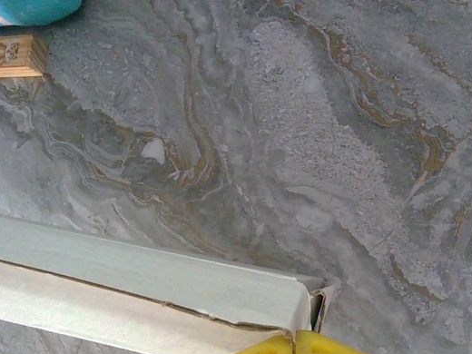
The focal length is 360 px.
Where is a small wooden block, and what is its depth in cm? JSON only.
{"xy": [21, 52], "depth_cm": 29.2}
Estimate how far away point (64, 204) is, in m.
0.28
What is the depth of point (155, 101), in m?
0.27
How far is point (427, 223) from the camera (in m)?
0.22
